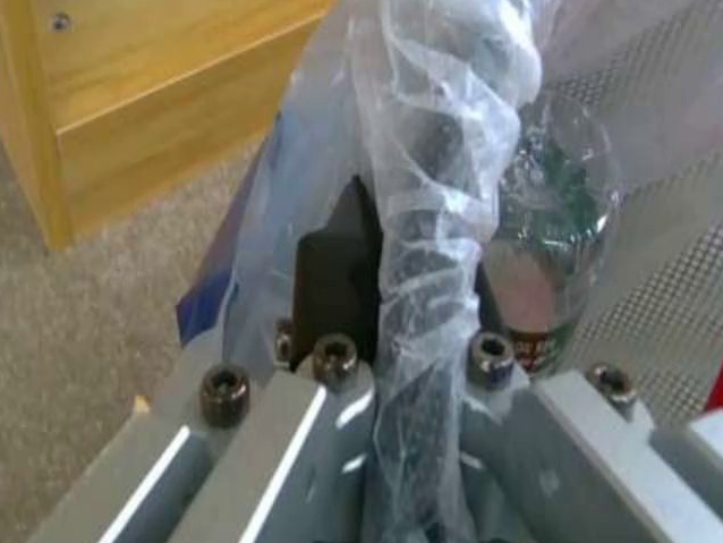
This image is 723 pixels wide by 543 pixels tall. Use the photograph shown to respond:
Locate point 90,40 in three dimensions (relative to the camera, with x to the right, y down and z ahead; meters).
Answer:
(-0.180, -0.115, 0.349)

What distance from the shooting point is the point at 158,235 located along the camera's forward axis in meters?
0.41

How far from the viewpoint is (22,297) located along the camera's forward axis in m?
0.37

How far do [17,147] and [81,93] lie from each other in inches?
2.52

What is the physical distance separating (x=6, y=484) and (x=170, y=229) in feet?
0.55

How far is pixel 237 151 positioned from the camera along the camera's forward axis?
45.6 cm

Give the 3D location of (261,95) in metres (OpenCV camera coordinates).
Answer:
(-0.080, -0.105, 0.431)

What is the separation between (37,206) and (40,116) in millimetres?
82

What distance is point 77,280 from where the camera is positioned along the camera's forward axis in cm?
38.1

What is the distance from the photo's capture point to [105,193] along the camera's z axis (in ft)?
1.24

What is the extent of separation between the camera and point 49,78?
1.075 feet

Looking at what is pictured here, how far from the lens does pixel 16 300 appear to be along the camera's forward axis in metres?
0.36

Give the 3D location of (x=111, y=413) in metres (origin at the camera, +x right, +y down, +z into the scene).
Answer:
(-0.163, 0.069, 0.354)

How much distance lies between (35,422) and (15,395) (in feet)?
0.06

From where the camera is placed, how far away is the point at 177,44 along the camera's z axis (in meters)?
0.37

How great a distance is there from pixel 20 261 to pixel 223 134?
0.16 m

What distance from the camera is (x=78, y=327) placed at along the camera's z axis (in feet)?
1.21
